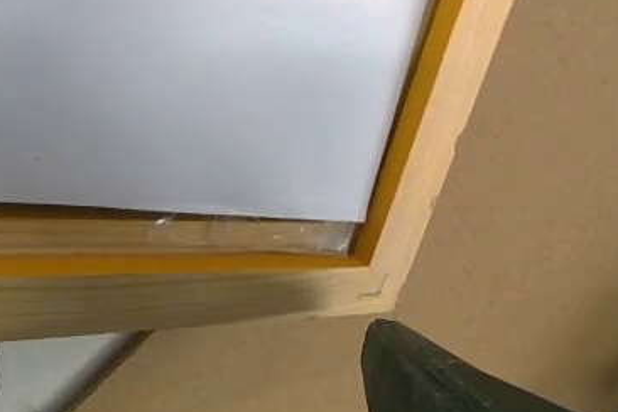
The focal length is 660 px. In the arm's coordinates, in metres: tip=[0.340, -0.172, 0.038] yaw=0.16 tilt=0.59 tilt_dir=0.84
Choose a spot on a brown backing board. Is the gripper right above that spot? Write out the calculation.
Brown backing board: pixel (580, 259)
Where the gripper would land: (182, 338)
Offset right in the image: about 0.173 m
Offset up in the image: about -0.034 m (measured parallel to the ground, though from here the point appears above the landing spot)
Image right, in the arm's axes = (cos(yaw), sin(yaw)) = (cos(0.16), sin(0.16)) = (0.987, 0.159)
Image up, in the arm's axes = (-sin(yaw), cos(yaw)) = (-0.159, 0.987)
Move = offset right * image right + offset up * image up = 0.173 * (0.987, 0.159) + (-0.034) * (-0.159, 0.987) = (0.176, -0.006) m
Goal = tip + move = (0.340, -0.172) + (0.176, -0.006) = (0.516, -0.178) m
Length of the move = sqrt(0.176^2 + (-0.006)^2) = 0.176 m
Lined up (within 0.02 m)? 0.176 >= 0.02, so no
